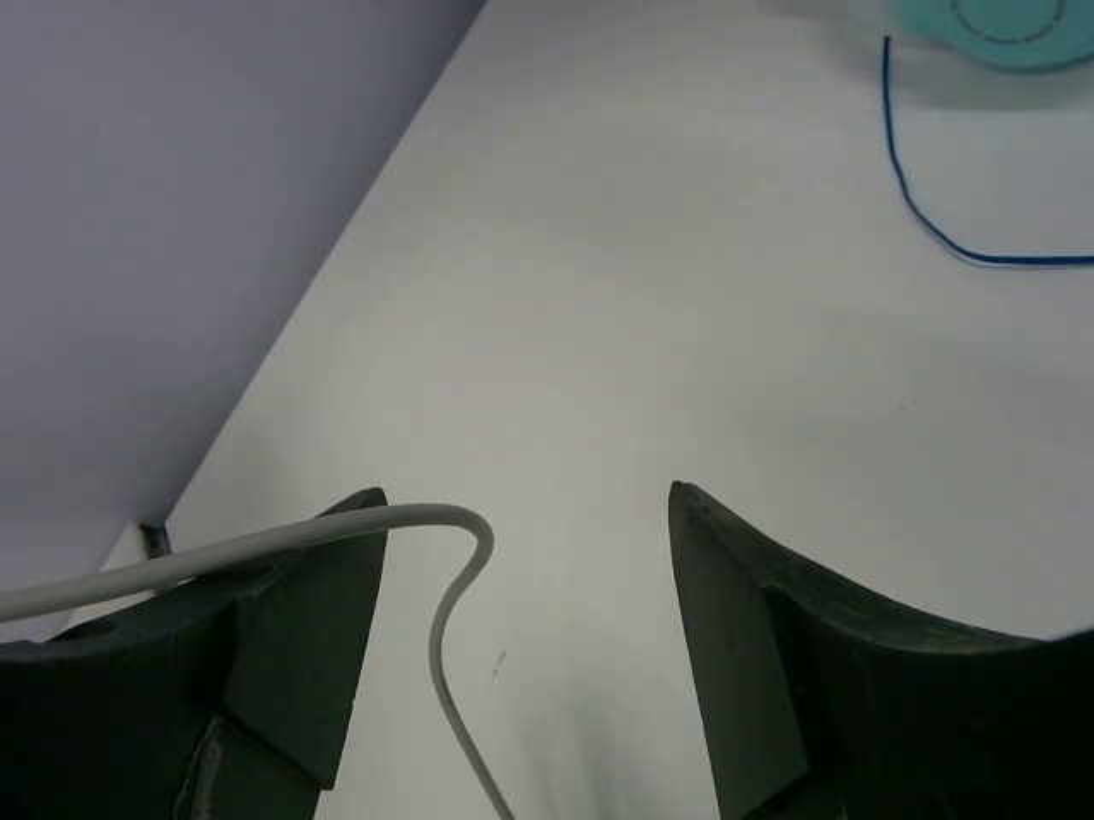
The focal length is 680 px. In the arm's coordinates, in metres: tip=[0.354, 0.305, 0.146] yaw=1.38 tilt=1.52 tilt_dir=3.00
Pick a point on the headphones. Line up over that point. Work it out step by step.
Headphones: at (1019, 35)
Going straight down, the gripper lands at: (766, 635)
Offset right in the image ≈ 0.139 m
Offset up in the image ≈ 0.154 m
Image right, in the arm's axes = (cos(yaw), sin(yaw)) = (cos(1.38), sin(1.38)) = (0.190, 0.982)
Image up, in the arm's axes = (-sin(yaw), cos(yaw)) = (-0.982, 0.190)
Move = offset right · image right + offset up · image up = 0.139 · (0.190, 0.982) + 0.154 · (-0.982, 0.190) = (-0.125, 0.166) m
New position = tip + move = (0.354, 0.305) + (-0.125, 0.166) = (0.229, 0.471) m
Distance to move = √((-0.125)² + 0.166²) = 0.208 m
Lined up before the move (within 0.02 m)? 0.208 ≥ 0.02, so no
